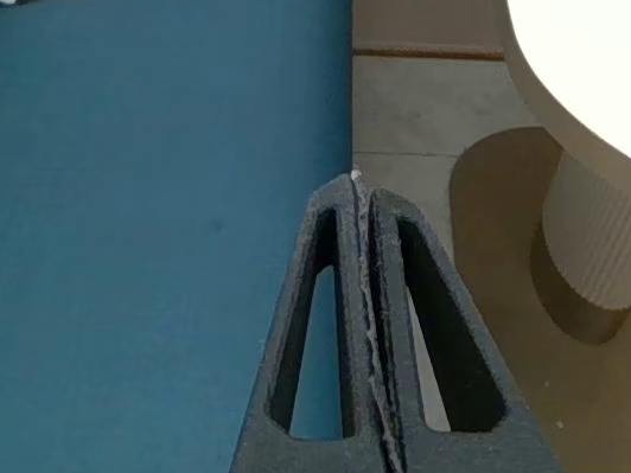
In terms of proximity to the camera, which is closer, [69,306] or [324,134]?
[69,306]

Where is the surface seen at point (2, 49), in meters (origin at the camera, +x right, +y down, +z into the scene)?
(-0.363, -0.218, 0.887)

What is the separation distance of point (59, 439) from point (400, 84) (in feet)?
4.043

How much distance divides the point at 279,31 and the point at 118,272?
394 millimetres

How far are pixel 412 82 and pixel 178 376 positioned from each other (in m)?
1.177

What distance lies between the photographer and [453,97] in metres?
1.613

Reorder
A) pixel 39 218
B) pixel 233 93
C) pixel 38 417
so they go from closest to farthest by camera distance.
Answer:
pixel 38 417, pixel 39 218, pixel 233 93

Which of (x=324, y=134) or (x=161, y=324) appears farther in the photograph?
(x=324, y=134)

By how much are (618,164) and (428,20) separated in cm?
135.7

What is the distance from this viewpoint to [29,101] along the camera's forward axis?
0.823 metres

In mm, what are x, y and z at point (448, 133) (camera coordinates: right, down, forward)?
(260, -203, 1536)

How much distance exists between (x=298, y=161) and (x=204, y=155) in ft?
0.307

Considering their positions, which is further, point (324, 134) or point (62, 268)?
point (324, 134)

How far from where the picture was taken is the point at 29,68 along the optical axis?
863 millimetres

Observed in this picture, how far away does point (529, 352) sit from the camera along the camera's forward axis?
1.159 metres

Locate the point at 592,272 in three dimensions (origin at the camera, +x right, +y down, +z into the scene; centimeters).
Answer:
(37.9, 4.9, 107.9)

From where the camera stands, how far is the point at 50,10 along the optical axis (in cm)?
94.4

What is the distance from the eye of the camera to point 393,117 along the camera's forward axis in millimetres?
1568

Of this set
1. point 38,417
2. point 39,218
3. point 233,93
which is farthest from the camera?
point 233,93

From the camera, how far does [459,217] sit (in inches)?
52.62

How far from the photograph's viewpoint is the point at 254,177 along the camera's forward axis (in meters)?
0.754

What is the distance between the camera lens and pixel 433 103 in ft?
5.248

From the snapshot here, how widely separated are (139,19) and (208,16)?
83 millimetres
